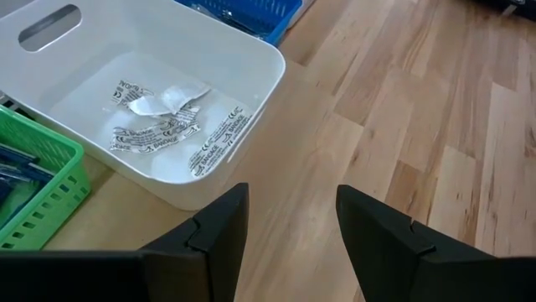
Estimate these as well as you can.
Euclidean distance to the white plastic bin at (252, 59) from fingertips - 16.0 centimeters
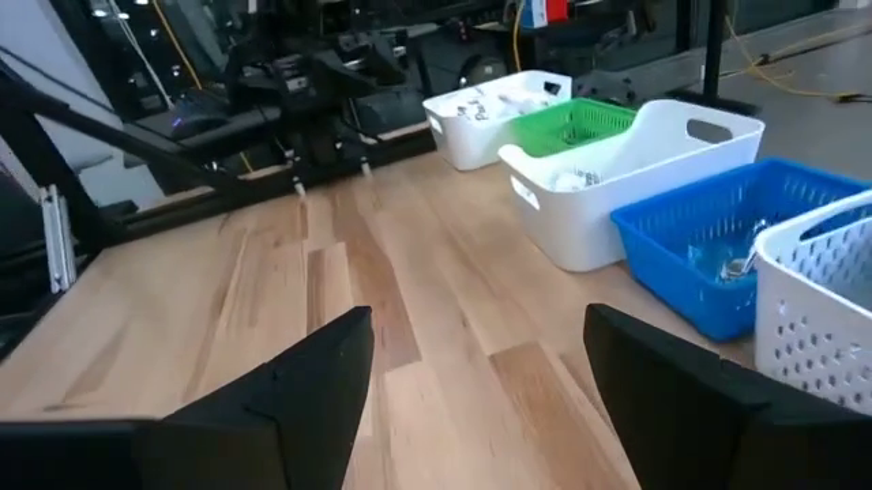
Euclidean distance to the lattice bin at (824, 306) from fingertips - 17.1 centimeters
